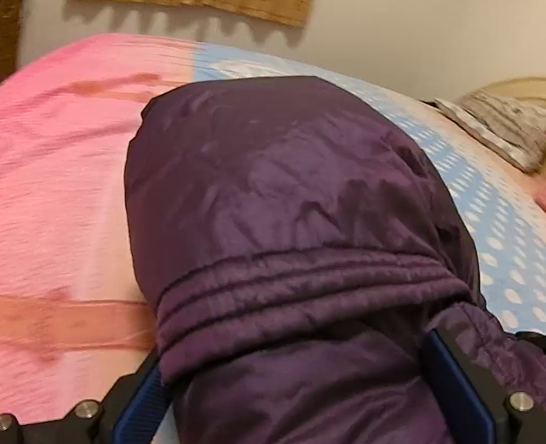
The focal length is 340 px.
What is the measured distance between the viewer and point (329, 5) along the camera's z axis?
173.4 cm

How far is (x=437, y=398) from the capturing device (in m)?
0.081

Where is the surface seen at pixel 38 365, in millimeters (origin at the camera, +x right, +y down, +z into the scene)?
(-161, 92, 172)

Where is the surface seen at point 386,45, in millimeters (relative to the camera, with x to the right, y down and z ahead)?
(734, -1192, 1948)

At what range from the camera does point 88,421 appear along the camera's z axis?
0.210 feet

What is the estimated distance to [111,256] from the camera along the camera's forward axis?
0.889ft

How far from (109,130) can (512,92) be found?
71.13 inches

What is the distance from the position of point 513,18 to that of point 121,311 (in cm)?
218.6

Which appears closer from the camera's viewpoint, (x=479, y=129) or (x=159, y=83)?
(x=159, y=83)

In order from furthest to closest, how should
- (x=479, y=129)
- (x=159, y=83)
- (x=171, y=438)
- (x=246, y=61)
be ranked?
(x=479, y=129), (x=246, y=61), (x=159, y=83), (x=171, y=438)

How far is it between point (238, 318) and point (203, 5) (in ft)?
6.494

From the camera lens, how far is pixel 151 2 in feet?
4.871

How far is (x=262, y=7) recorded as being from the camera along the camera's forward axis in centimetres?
165.0

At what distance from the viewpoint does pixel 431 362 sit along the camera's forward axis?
8.8 cm

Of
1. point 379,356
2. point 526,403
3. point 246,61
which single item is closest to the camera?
point 526,403

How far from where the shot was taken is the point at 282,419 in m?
0.069

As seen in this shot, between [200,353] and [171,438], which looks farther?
[171,438]

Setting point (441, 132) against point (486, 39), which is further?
point (486, 39)

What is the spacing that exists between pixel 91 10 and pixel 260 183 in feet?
6.841

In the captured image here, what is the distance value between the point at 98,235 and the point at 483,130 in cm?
146.1

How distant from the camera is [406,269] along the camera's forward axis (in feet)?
0.321

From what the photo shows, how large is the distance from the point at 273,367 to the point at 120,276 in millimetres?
220

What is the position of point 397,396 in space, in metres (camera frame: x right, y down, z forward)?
(0.034, 0.048, 0.080)
